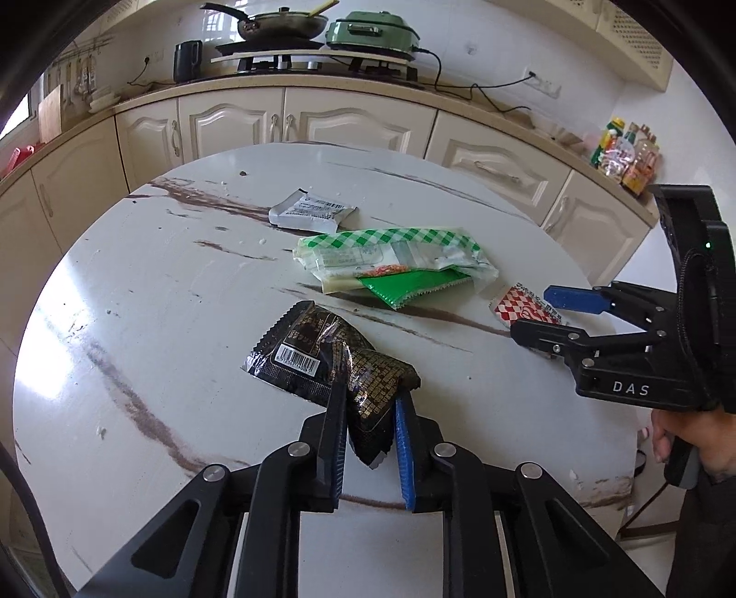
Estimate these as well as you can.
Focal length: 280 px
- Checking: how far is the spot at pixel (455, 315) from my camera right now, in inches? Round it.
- 9 inches
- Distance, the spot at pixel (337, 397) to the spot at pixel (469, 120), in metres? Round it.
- 0.73 metres
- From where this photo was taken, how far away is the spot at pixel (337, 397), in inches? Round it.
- 4 inches
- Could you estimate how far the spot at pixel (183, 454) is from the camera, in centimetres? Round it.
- 12 centimetres
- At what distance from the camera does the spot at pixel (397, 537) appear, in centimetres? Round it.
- 12 centimetres
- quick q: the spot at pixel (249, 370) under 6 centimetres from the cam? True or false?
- false
